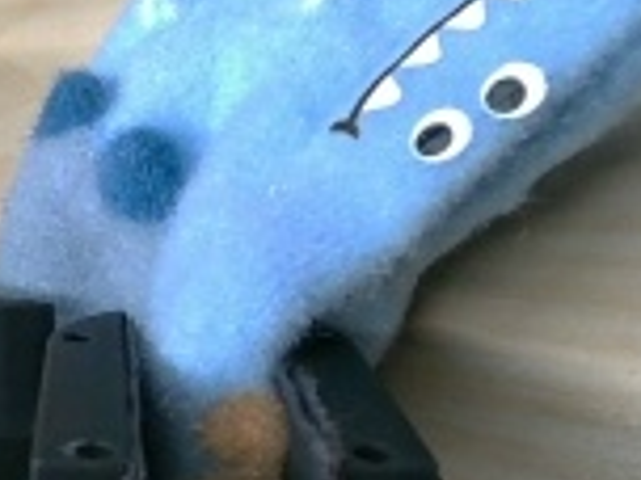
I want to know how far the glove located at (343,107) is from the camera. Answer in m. 0.098 m
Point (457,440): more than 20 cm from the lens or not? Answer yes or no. No
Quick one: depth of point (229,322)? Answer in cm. 8.7 cm
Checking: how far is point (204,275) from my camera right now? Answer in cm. 9.1 cm
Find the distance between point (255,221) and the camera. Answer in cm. 9.1 cm
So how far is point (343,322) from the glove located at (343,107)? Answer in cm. 2.2 cm
